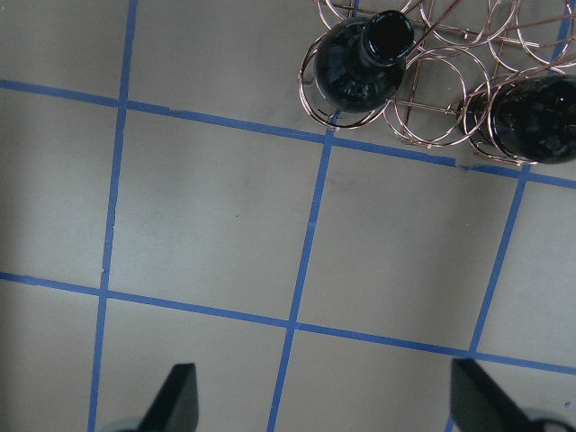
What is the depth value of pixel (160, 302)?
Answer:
Roughly 53.1cm.
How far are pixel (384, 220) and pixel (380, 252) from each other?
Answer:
Roughly 4.1cm.
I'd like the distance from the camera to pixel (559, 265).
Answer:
Roughly 51.4cm.
